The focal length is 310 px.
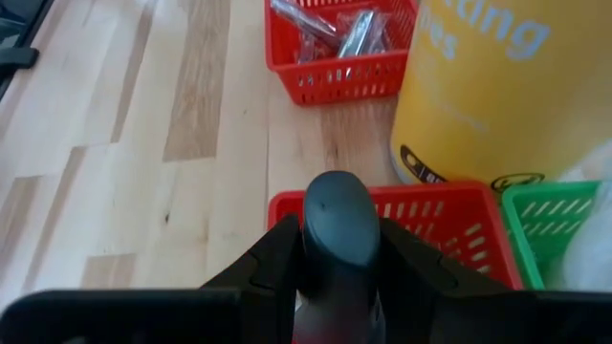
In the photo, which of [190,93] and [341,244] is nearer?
[341,244]

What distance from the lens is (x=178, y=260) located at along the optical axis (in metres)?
0.215

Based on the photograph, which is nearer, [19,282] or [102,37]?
[19,282]

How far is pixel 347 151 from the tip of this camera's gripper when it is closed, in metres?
0.138

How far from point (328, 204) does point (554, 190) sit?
0.134m

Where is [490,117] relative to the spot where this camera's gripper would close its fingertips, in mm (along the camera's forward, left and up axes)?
(13, -62, 41)

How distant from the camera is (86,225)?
0.773 ft

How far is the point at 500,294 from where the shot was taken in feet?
0.140

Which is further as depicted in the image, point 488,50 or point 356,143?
point 356,143

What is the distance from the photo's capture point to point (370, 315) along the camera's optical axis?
92mm

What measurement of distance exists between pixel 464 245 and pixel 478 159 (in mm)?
54

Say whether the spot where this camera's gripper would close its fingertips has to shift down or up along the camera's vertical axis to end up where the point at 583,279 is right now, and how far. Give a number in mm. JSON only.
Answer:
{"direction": "down", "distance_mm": 26}

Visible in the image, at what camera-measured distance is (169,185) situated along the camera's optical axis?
0.244 m

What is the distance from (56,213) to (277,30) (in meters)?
0.229

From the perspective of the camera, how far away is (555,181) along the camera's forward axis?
0.155 meters

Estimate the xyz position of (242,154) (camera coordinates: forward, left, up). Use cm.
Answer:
(25.0, 5.2, 1.5)

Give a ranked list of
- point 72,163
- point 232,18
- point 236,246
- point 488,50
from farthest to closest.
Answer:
point 232,18 > point 72,163 > point 236,246 > point 488,50

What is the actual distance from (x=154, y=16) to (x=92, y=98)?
4.79 inches

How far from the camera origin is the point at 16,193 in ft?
0.840

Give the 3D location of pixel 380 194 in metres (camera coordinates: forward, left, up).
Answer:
(0.163, -0.039, -0.011)

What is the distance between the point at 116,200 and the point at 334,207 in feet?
0.736

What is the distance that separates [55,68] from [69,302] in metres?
0.396

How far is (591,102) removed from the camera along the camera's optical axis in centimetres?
10.3

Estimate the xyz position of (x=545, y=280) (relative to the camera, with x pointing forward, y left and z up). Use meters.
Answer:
(0.188, -0.146, -0.066)

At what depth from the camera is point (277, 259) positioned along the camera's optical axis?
71 mm

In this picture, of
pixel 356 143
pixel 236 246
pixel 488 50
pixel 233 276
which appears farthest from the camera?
pixel 356 143

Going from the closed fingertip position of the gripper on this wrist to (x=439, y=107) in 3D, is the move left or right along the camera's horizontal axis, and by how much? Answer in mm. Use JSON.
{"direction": "right", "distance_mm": 49}
